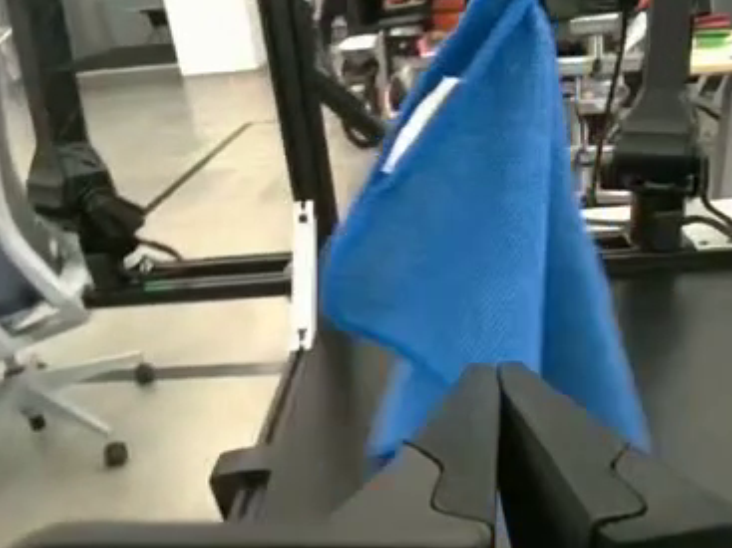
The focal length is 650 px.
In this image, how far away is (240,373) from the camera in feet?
6.787

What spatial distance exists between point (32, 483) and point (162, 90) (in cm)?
443.8

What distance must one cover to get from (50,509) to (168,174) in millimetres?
2538

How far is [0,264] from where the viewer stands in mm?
1700

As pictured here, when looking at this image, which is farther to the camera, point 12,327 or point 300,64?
point 12,327

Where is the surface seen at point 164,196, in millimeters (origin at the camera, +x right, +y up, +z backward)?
(-1075, 419, -3612)

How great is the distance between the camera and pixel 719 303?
0.577 meters

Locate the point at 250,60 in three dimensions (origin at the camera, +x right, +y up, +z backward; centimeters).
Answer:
(-93.4, 175.3, -543.5)

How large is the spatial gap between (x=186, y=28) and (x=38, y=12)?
5240mm

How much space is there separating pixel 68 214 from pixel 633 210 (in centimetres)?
59.2

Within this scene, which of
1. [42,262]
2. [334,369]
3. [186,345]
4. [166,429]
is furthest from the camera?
[186,345]

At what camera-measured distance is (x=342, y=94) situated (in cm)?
62.2

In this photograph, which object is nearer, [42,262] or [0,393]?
[42,262]

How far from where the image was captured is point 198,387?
203.5 cm

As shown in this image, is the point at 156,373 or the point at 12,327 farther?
the point at 156,373

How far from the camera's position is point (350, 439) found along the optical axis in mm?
487

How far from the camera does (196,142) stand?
14.596 ft

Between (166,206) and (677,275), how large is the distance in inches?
125.49

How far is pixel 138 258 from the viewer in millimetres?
756

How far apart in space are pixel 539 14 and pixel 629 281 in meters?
0.495

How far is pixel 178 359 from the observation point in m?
2.165

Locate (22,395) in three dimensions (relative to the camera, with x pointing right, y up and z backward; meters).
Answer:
(-0.958, -0.343, -1.907)

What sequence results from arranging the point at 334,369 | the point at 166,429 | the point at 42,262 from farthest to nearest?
the point at 166,429, the point at 42,262, the point at 334,369
